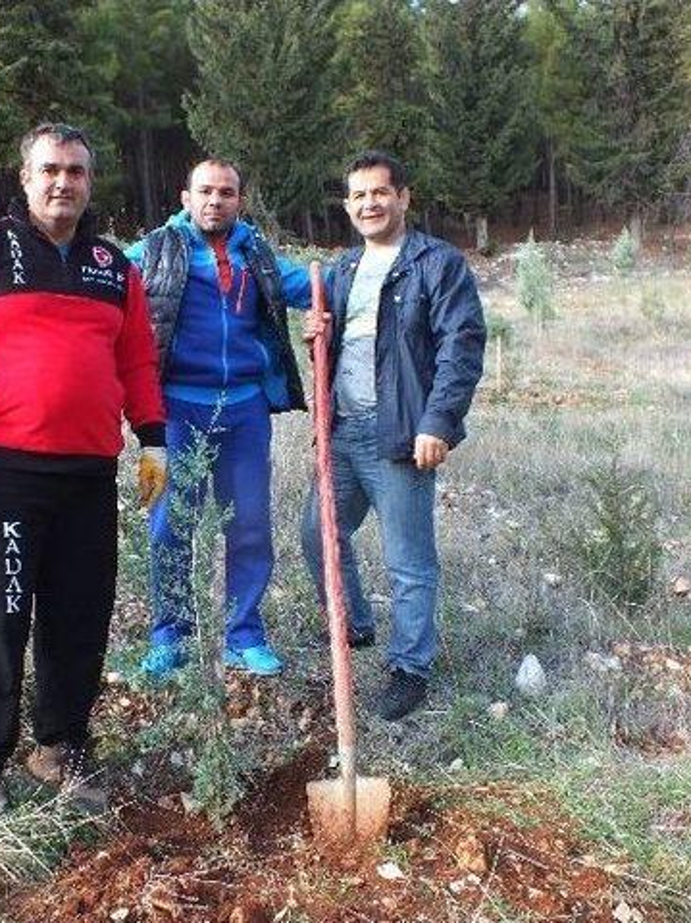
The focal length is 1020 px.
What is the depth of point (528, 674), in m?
3.551
